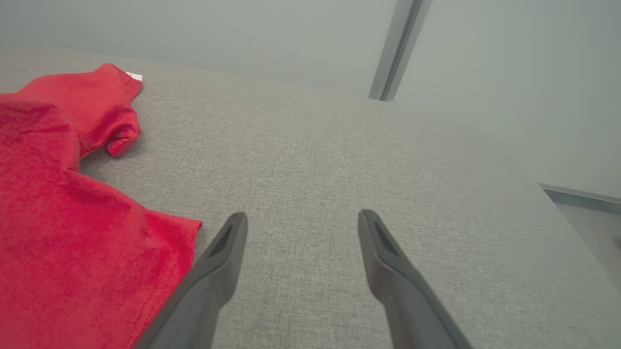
Judging by eye, the point at x=403, y=329 is 6.5 centimeters from the camera.
In the real scene, the point at x=403, y=329 and the garment at x=25, y=195 are separated by 21.9 centimeters, point to point.
As the crow flies, the point at x=406, y=156 to the point at x=96, y=142 is 27.6 centimeters.
Judging by eye, the garment at x=25, y=195 is 15.6 centimeters from the camera.
A straight line from the point at x=80, y=252 to the point at x=278, y=88 would be 29.0 centimeters long.
